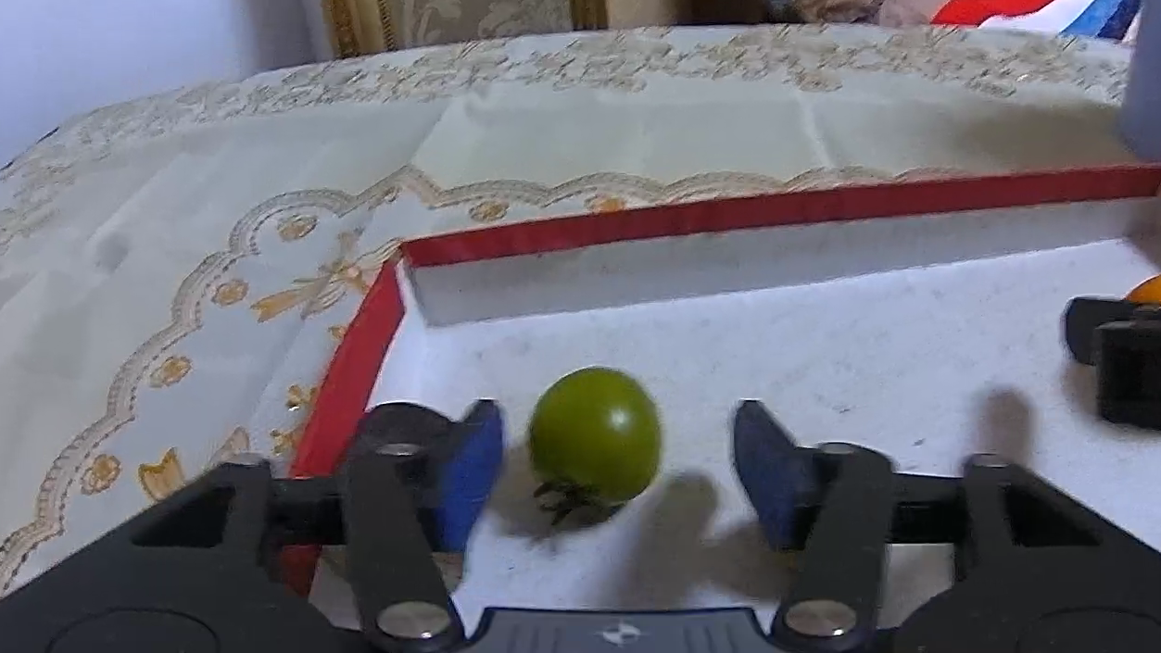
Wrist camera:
The width across the green fruit seen at [591, 429] works out to 3.1 centimeters.
